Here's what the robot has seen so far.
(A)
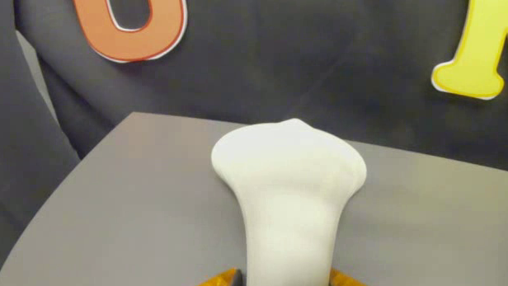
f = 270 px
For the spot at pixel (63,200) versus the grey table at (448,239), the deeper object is the spot at pixel (63,200).
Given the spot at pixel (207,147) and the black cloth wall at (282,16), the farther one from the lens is the black cloth wall at (282,16).
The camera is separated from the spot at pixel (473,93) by 27.5 cm.
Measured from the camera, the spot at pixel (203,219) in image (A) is 14.3 cm away.
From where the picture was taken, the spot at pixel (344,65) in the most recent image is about 31.6 cm away.
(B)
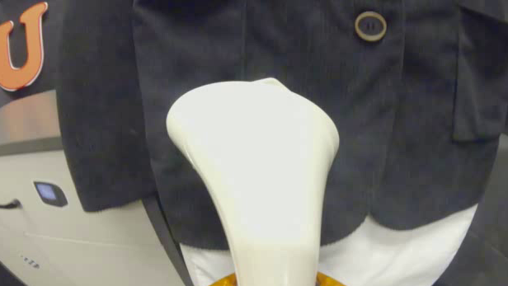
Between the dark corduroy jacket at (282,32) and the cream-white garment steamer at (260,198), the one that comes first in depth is the cream-white garment steamer.
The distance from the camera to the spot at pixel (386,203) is 21.6 cm.
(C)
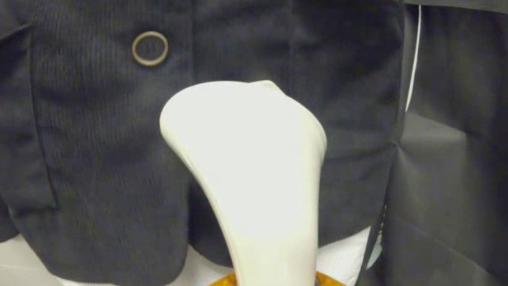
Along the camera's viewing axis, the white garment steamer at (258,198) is 12.0 cm out.
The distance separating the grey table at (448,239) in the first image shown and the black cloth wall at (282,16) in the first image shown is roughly 31.1 cm.
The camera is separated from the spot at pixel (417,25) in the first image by 24.5 cm.
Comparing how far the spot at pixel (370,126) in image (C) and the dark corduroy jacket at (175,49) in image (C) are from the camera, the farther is the spot at pixel (370,126) in image (C).
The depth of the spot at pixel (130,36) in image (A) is 36.1 cm.
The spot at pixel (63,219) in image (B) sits 24.5 cm from the camera.
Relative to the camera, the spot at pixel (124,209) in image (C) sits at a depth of 16.6 cm.
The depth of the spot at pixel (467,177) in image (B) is 20.9 cm.
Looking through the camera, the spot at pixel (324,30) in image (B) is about 16.8 cm away.
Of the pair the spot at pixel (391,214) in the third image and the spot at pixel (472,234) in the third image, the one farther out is the spot at pixel (391,214) in the third image.
